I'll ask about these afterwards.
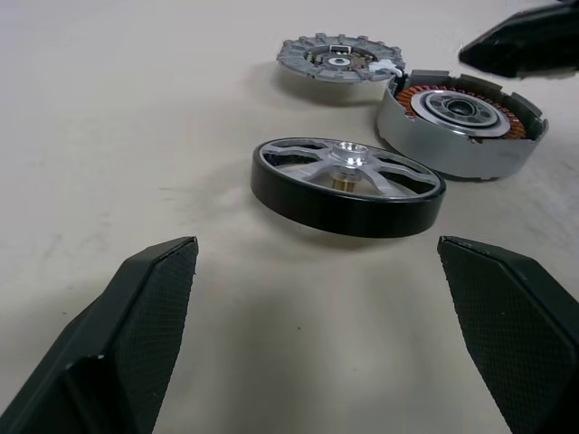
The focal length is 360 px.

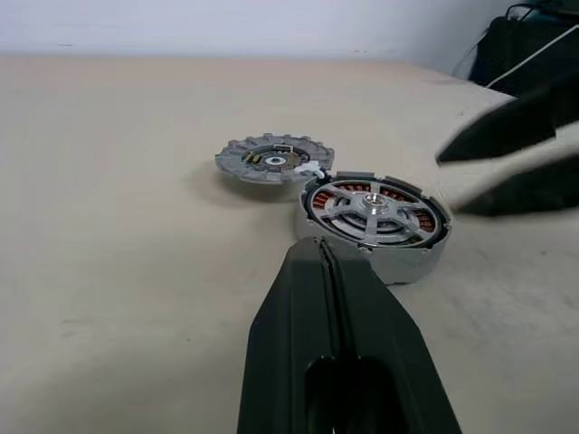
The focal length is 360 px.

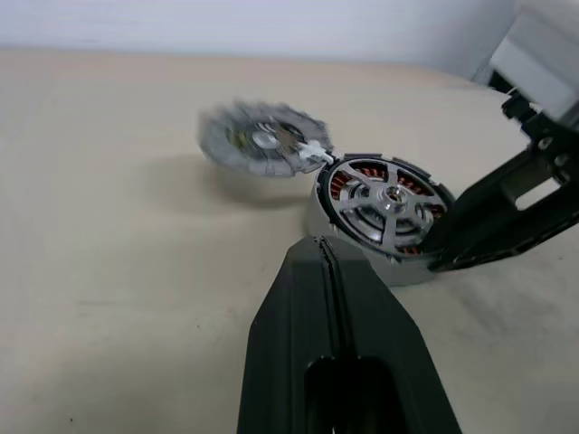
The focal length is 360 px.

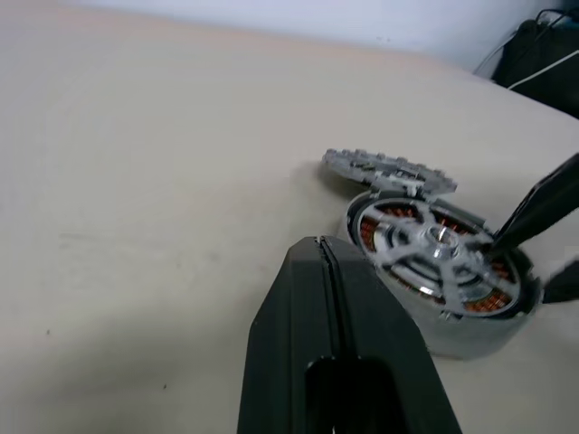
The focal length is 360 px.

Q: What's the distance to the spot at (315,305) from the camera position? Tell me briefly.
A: Close to 6.6 centimetres.
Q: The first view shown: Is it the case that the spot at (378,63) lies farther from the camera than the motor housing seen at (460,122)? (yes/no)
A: Yes
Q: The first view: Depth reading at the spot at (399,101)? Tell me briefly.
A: Approximately 22.2 centimetres.
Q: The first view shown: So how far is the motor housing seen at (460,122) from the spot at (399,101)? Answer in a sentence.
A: The distance is about 4.0 centimetres.
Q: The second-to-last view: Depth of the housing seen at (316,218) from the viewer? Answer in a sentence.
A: The camera is 21.1 centimetres from the housing seen at (316,218).
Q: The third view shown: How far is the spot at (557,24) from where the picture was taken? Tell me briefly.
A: Around 11.1 centimetres.
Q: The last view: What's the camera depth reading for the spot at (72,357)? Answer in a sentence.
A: I'd say 12.3 centimetres.
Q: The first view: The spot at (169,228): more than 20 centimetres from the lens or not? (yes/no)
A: No
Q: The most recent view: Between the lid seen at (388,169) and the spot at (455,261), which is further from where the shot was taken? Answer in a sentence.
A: The lid seen at (388,169) lies farther out.
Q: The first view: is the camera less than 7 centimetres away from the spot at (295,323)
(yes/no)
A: No
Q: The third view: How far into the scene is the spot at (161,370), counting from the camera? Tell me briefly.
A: Somewhere near 14.1 centimetres.
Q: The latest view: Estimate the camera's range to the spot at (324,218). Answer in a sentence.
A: The spot at (324,218) sits about 21.9 centimetres away.
